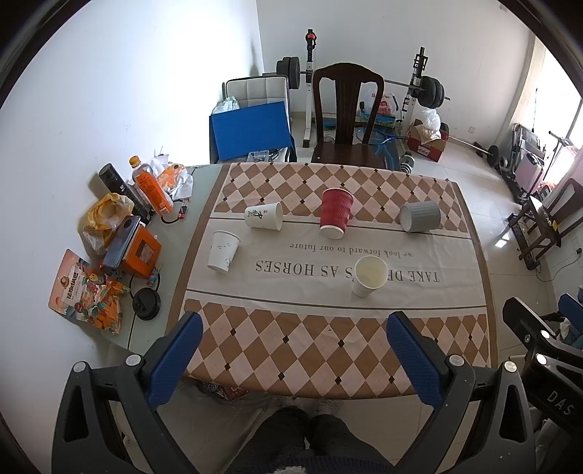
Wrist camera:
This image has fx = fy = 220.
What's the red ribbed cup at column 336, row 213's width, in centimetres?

8.5 centimetres

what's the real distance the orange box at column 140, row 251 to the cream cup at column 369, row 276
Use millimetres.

579 millimetres

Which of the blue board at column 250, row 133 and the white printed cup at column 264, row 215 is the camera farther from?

The blue board

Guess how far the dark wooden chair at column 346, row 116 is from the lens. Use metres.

1.163 metres

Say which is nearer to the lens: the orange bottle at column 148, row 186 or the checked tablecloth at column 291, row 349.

The checked tablecloth

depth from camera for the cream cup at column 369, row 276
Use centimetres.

46.1 centimetres

